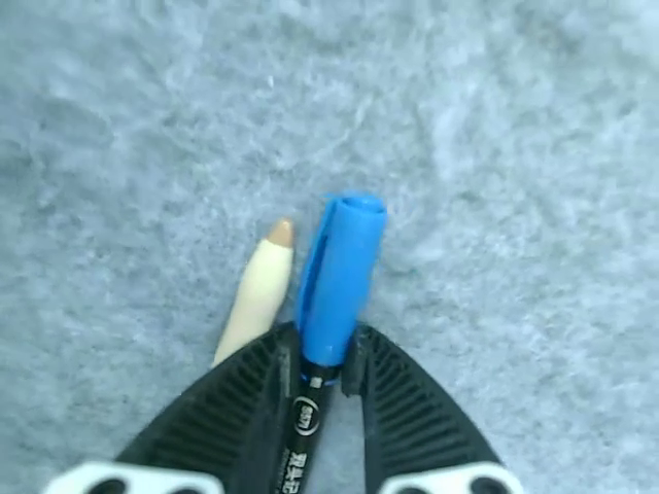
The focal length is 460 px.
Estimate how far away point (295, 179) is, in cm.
10.5
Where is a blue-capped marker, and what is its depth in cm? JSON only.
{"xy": [340, 268], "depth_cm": 10.0}
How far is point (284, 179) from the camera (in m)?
0.105
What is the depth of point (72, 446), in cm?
13.4
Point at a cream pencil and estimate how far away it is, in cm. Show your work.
Position in the image: (258, 289)
Edge pixels: (238, 288), (281, 303)
Size in pixels = sqrt((281 - 238)^2 + (303 - 288)^2) = 46 px
True size ≈ 1.1 cm
Distance from the camera = focal length * true size / size in pixels = 460 * 1.1 / 46 = 11.0 cm
